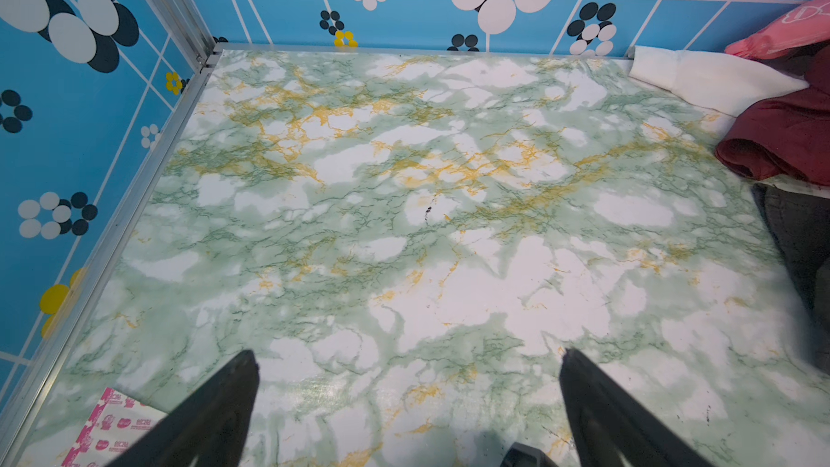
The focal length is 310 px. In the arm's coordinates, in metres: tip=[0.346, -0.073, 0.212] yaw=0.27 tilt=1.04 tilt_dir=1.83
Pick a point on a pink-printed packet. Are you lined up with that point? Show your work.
Pink-printed packet: pixel (122, 419)
Spot straight below the gripper: (398, 390)
Gap right in the image: about -0.223 m
Gap up in the image: about -0.015 m
Image right, in the arm's axes = (cos(yaw), sin(yaw)) = (cos(0.27), sin(0.27)) = (0.964, 0.267)
Image up, in the arm's axes = (-sin(yaw), cos(yaw)) = (-0.267, 0.964)
Move = gap right * image right + gap up * image up = -0.223 * (0.964, 0.267) + (-0.015) * (-0.267, 0.964) = (-0.211, -0.074) m
New position = tip + move = (0.346, -0.073) + (-0.211, -0.074) = (0.135, -0.147) m
Distance to move = sqrt((-0.211)^2 + (-0.074)^2) = 0.224 m
Lined up (within 0.02 m)? 0.224 >= 0.02, so no
